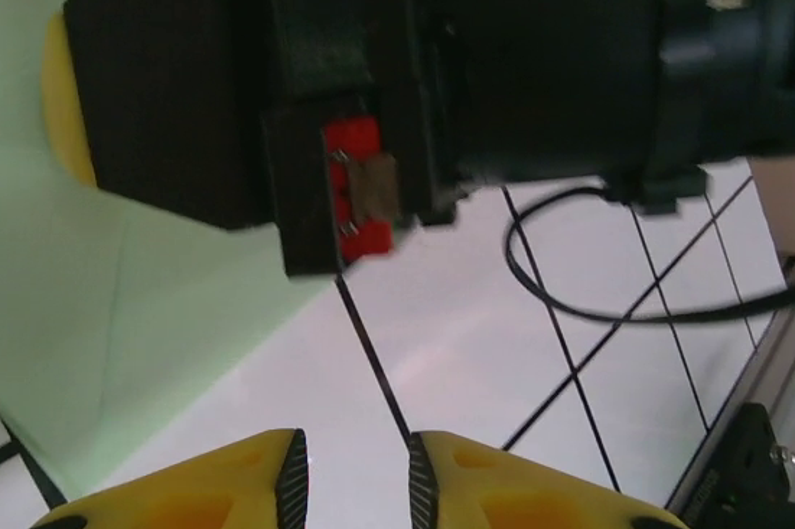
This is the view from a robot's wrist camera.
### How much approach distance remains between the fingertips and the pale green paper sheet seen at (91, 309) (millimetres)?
Something like 54 millimetres.

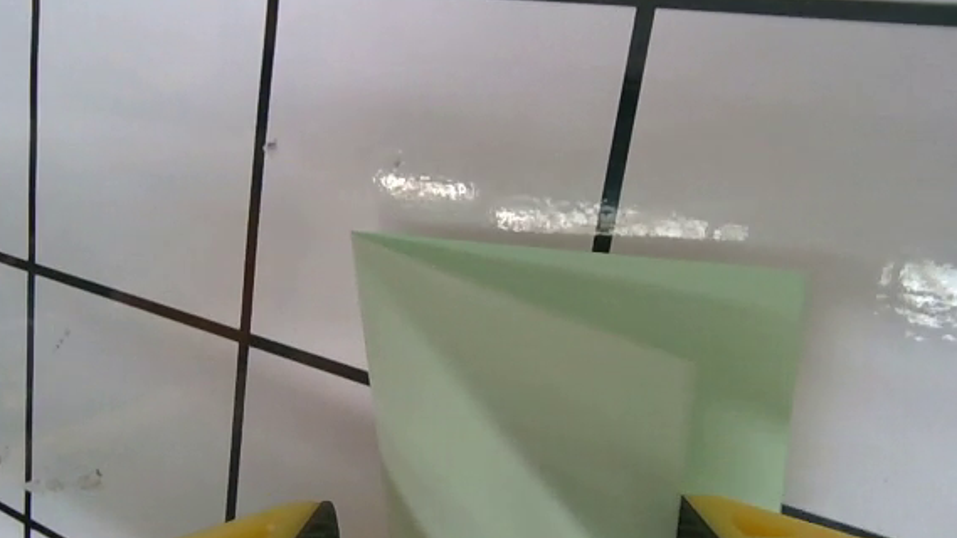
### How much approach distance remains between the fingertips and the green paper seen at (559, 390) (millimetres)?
Something like 61 millimetres.

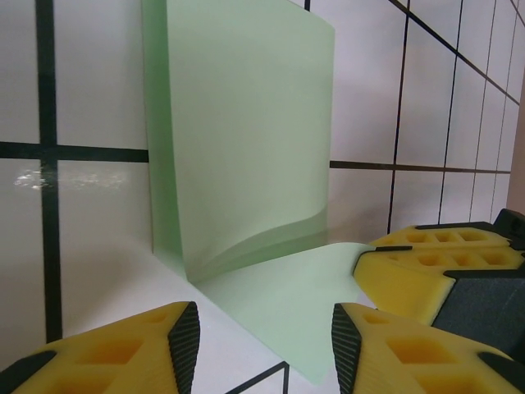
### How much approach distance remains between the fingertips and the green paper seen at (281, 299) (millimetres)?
Something like 43 millimetres.

